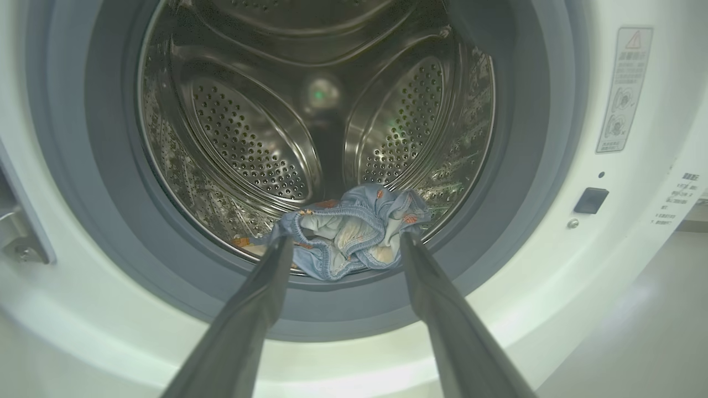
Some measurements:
The estimated distance from the drum at pixel (248, 139) to the point at (60, 193) is 14.8 in.
As the crow flies, the point at (445, 112) to the point at (125, 15) is 18.6 in.
The camera sees the drum at pixel (248, 139) at a depth of 19.7 in.
The distance separating the point at (402, 152) and the point at (370, 252) is roughly 11.2 in.
The range from the camera to the point at (370, 252) is 12.4 in.
In this image, the depth of the point at (60, 193) is roughly 5.8 in.
distance from the point at (586, 271) to the point at (174, 261) is roughly 13.6 in
